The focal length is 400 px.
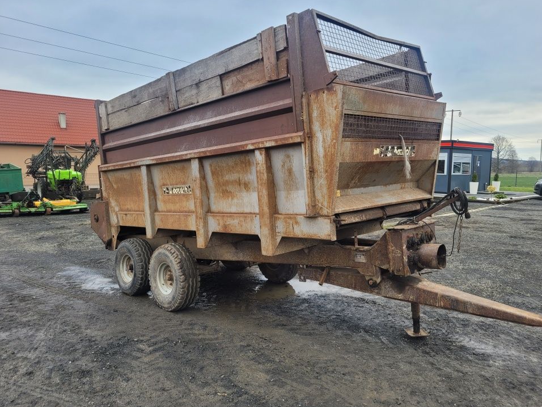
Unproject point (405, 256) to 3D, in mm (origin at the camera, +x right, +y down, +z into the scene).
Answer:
(1135, 451, 3412)

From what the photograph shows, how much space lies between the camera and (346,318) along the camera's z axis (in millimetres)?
4630

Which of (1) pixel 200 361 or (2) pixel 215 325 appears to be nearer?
(1) pixel 200 361

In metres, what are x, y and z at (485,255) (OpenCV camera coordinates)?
(4.17, 1.01, 7.82)

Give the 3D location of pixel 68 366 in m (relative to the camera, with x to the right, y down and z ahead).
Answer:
(-1.81, 1.46, 3.66)

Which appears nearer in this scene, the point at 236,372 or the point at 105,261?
the point at 236,372

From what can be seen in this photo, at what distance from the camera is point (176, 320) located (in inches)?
186

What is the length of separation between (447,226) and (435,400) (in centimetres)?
994

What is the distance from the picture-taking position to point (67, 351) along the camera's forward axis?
3993 mm

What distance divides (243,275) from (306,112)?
12.9 feet

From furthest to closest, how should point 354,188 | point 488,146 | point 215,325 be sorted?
point 488,146
point 215,325
point 354,188

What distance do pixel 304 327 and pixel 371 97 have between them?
2.49 m

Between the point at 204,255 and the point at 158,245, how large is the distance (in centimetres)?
89

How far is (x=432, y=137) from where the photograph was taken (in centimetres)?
444

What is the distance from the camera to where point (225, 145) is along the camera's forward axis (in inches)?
164

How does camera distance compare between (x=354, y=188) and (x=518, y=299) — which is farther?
(x=518, y=299)

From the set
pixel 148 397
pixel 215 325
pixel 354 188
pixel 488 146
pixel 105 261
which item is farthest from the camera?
pixel 488 146

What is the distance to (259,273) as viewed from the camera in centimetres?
680

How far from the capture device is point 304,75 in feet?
11.1

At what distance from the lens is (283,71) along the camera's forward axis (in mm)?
3543

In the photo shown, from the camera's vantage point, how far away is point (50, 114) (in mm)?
29393

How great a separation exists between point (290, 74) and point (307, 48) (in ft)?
0.80

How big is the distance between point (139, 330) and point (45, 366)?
38.9 inches
